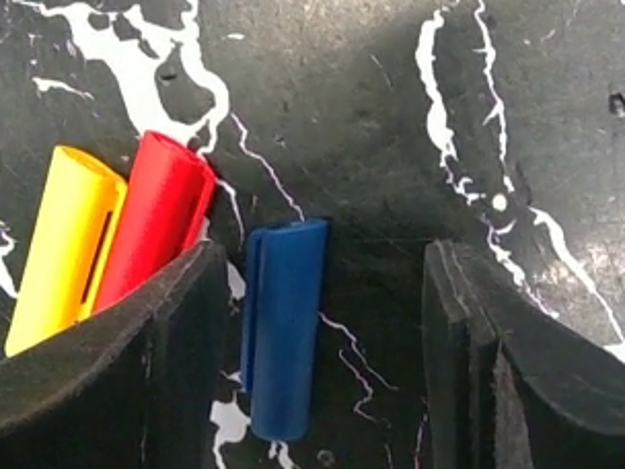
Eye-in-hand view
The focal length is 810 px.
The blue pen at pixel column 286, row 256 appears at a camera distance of one hundred forty-seven millimetres.
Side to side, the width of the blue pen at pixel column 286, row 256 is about fourteen millimetres.
